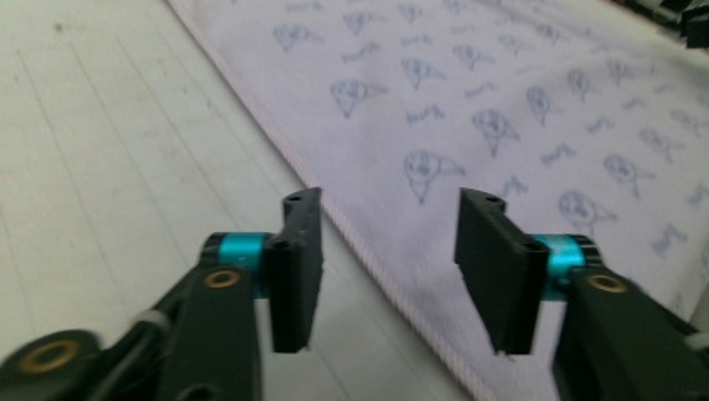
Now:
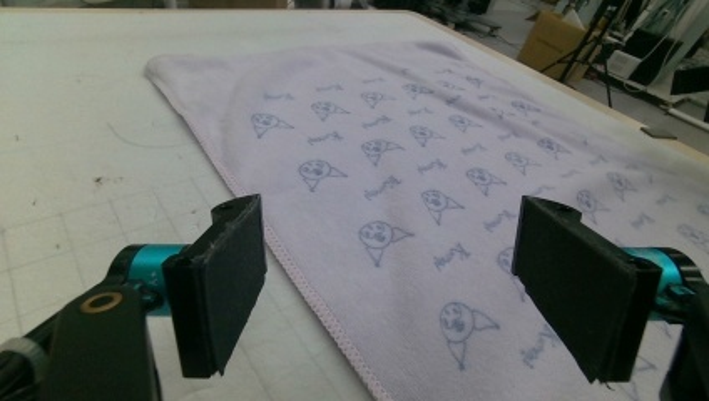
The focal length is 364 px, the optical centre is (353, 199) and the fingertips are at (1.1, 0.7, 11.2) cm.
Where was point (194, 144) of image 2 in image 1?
[162, 2]
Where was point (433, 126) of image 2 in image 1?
[425, 6]
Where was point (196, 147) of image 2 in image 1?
[164, 5]
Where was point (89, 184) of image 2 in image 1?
[49, 31]
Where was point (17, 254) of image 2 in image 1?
out of view
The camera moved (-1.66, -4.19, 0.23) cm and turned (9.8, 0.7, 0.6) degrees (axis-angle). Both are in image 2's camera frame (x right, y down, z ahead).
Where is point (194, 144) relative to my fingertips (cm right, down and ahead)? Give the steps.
Match in image 1: (162, 2)
Lens distortion: small
Without the rotation = (162, 2) rotated by (-9.8, -0.7, -0.6) degrees = (169, 77)
Shift in y = 77 - 144 = -67 px
Pixels from centre = 77 - 199 = -122 px
Depth = (focal length * move down - pixels from centre * move ahead) / shift = (364 * (-4.19) - (-122) * 0.23) / (-67) = (-1525.16 - (-28.06)) / (-67) = -1497.1 / (-67) = 22.3 cm
Right of the camera = (x - centre x) * depth / focal length = (194 - 353) * 22.3 / 364 = -9.7 cm
Down from the camera = (y - centre y) * depth / focal length = (144 - 199) * 22.3 / 364 = -3.4 cm
Offset = (right, down, depth) - fingertips = (-9.7, -3.4, 22.3) - (1.1, 0.7, 11.2) = (-10.8, -4.1, 11.1) cm
If I closed now, would that point be between the fingertips? no
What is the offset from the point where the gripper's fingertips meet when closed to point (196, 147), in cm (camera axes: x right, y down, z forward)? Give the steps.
Match in image 1: (164, 5)
Lens distortion: small
Without the rotation = (164, 5) rotated by (-9.8, -0.7, -0.6) degrees = (170, 80)
Shift in y = 80 - 147 = -67 px
Pixels from centre = 80 - 199 = -119 px
Depth = (focal length * move down - pixels from centre * move ahead) / shift = (364 * (-4.19) - (-119) * 0.23) / (-67) = (-1525.16 - (-27.37)) / (-67) = -1497.79 / (-67) = 22.4 cm
Right of the camera = (x - centre x) * depth / focal length = (196 - 353) * 22.4 / 364 = -9.7 cm
Down from the camera = (y - centre y) * depth / focal length = (147 - 199) * 22.4 / 364 = -3.2 cm
Offset = (right, down, depth) - fingertips = (-9.7, -3.2, 22.4) - (1.1, 0.7, 11.2) = (-10.8, -3.9, 11.2) cm
If I closed now, would that point be between the fingertips? no
